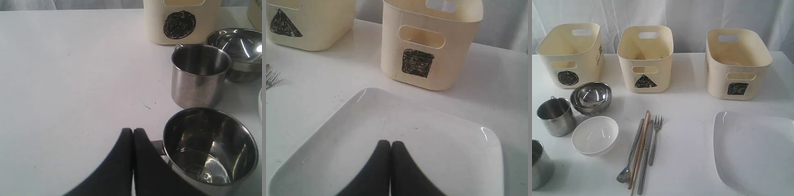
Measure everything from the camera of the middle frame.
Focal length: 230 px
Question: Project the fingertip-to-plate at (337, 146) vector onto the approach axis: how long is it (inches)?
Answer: 7.2 in

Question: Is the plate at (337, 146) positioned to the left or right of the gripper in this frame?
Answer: Left

